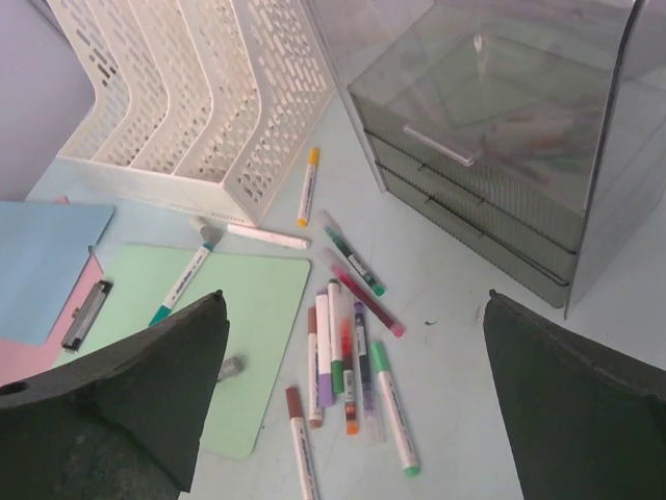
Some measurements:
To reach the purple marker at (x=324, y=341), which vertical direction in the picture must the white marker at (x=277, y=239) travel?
Down
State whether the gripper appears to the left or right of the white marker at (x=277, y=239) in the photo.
Right
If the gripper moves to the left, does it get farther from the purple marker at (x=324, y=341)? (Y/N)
N
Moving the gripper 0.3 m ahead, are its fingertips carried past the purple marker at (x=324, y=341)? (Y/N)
Y
